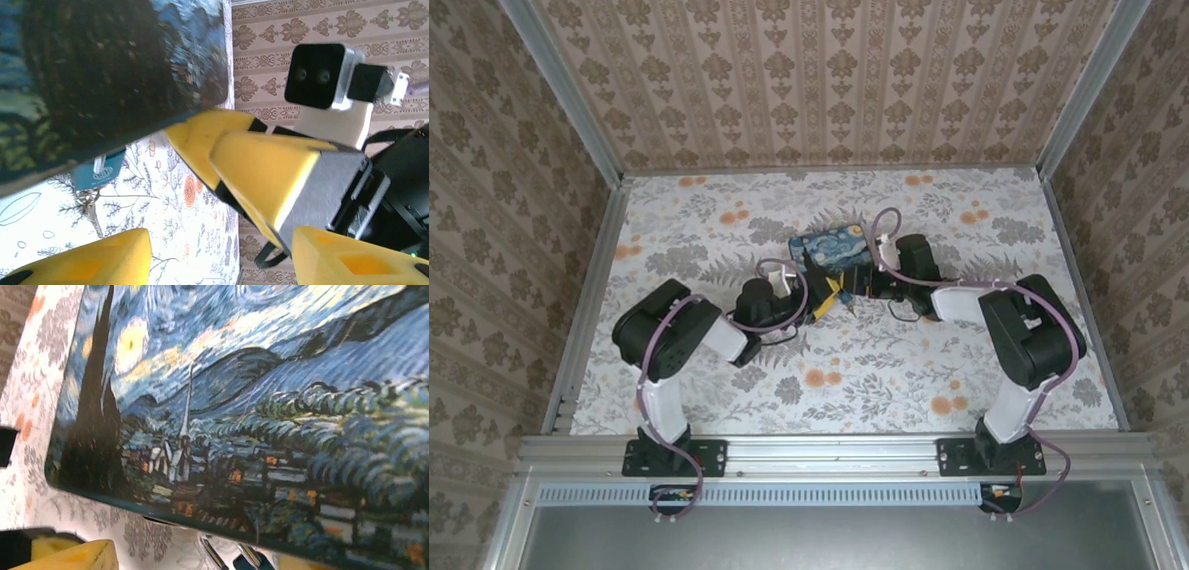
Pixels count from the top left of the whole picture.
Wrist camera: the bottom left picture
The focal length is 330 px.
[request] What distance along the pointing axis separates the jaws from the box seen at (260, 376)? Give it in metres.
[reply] Approximately 0.008 m
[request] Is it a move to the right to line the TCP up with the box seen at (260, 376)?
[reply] Yep
